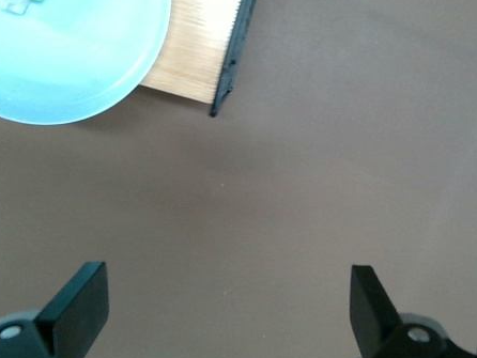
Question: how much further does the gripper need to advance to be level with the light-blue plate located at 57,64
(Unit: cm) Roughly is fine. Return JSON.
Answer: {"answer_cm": 16}

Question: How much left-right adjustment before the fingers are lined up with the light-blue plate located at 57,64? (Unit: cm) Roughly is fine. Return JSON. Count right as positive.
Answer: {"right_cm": -14}

